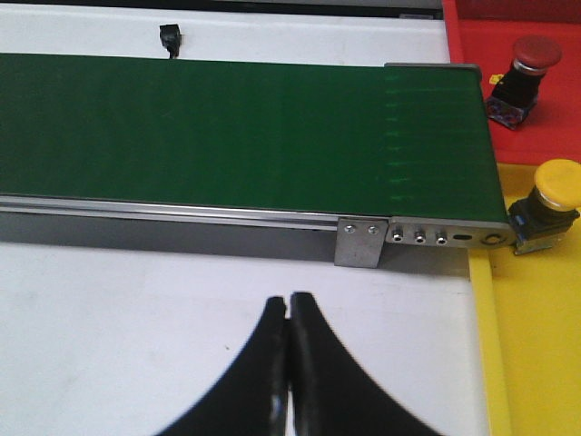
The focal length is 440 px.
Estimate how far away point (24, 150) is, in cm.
33.0
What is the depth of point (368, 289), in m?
0.334
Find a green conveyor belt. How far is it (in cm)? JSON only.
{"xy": [388, 141], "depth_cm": 32.3}
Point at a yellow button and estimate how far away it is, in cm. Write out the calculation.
Position in the image: (557, 177)
Opposite edges: (557, 159), (557, 210)
Size in pixels = 210 - 159 = 51 px
Physical size ~ 3.4 cm
Depth = focal length * physical size / size in pixels = 440 * 3.4 / 51 = 29.3 cm
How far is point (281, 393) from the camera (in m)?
0.073
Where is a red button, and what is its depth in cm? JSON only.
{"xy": [537, 52], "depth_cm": 35.2}
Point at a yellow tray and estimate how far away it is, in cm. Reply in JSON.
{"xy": [527, 295], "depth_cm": 32.6}
